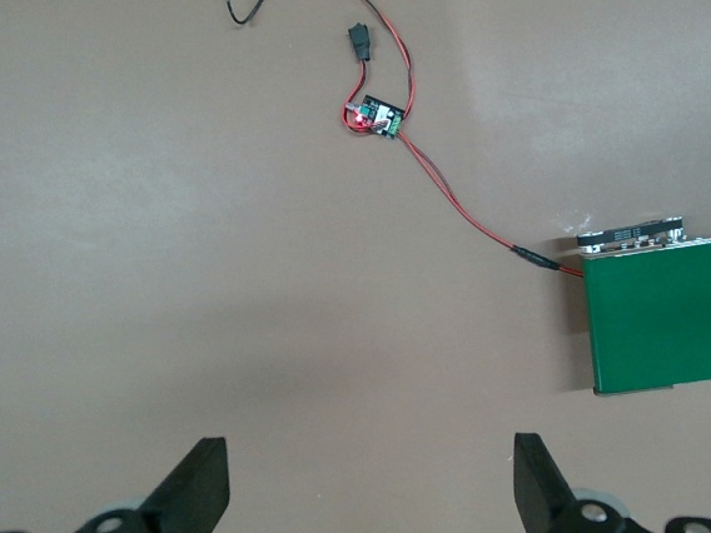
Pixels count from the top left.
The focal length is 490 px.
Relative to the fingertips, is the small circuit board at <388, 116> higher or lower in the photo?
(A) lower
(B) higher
B
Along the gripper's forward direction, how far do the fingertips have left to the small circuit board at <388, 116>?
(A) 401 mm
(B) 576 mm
A
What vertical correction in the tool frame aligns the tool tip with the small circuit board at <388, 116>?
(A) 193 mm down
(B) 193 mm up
B
